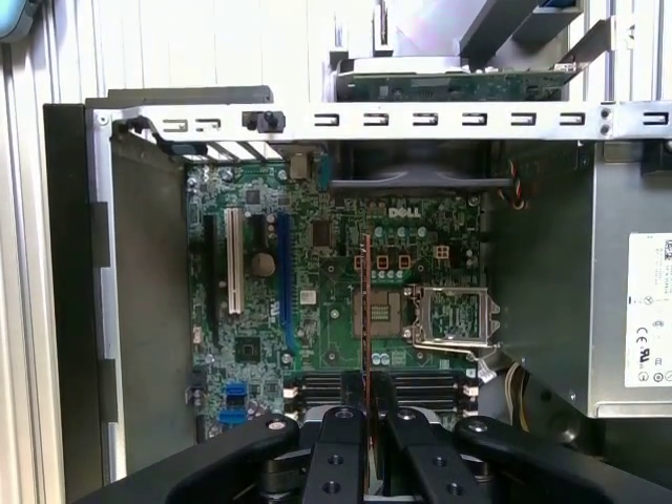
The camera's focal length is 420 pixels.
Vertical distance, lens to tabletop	0.36 m
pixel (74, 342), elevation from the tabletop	0.16 m
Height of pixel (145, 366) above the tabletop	0.08 m
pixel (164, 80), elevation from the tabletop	0.00 m
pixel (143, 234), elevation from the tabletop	0.08 m
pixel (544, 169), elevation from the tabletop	0.10 m
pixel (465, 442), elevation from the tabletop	0.25 m
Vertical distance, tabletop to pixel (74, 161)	0.17 m
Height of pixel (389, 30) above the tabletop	0.02 m
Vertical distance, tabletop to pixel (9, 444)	0.00 m
